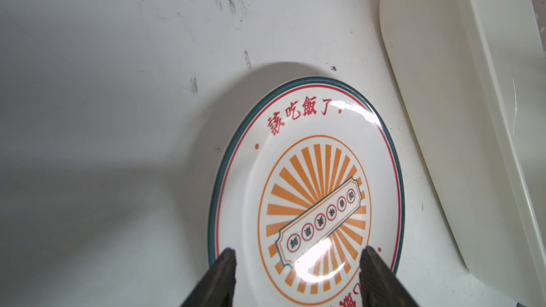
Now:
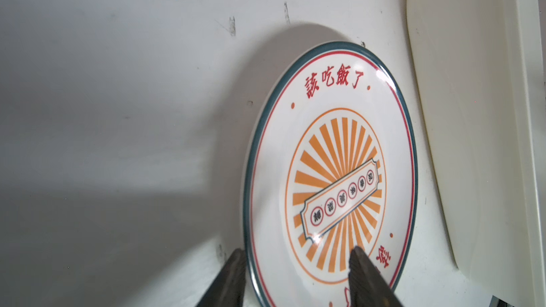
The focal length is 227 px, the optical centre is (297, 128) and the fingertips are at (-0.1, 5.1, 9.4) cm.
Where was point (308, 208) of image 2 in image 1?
[283, 236]
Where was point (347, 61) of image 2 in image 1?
[312, 93]
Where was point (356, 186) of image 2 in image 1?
[336, 207]
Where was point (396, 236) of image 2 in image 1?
[385, 250]
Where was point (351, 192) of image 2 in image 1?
[329, 214]
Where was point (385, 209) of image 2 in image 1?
[371, 224]
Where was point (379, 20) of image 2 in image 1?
[351, 41]
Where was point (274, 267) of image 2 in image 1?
[247, 300]
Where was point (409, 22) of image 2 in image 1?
[384, 36]
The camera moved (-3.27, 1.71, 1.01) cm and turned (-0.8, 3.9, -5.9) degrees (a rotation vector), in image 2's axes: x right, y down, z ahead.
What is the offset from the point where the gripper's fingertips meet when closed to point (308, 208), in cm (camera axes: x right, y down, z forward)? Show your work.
In image 1: (283, 236)
Lens distortion: small
Without the rotation = (283, 236) rotated by (0.8, -3.9, 5.9) degrees = (257, 230)
Disparity in x = 257 - 308 = -51 px
Pixels from centre = 257 - 297 = -40 px
Depth = (focal length * move right - pixels from centre * move ahead) / disparity = (227 * (-3.27) - (-40) * 1.01) / (-51) = (-742.29 - (-40.4)) / (-51) = -701.89 / (-51) = 13.8 cm
Right of the camera: about 0.7 cm
Down from the camera: about 4.6 cm
From the fingertips = (right, down, depth) - fingertips = (0.7, 4.6, 13.8) - (-0.1, 5.1, 9.4) = (0.8, -0.5, 4.4) cm
Between the fingers? no
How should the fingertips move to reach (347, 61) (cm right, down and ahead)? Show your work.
In image 1: (312, 93)
Lens distortion: small
Without the rotation = (312, 93) rotated by (0.8, -3.9, 5.9) degrees = (300, 91)
Disparity in x = 300 - 347 = -47 px
Pixels from centre = 300 - 297 = 3 px
Depth = (focal length * move right - pixels from centre * move ahead) / disparity = (227 * (-3.27) - 3 * 1.01) / (-47) = (-742.29 - 3.03) / (-47) = -745.32 / (-47) = 15.9 cm
Right of the camera: about 3.5 cm
Down from the camera: about -4.4 cm
From the fingertips = (right, down, depth) - fingertips = (3.5, -4.4, 15.9) - (-0.1, 5.1, 9.4) = (3.6, -9.5, 6.5) cm
Between the fingers? no
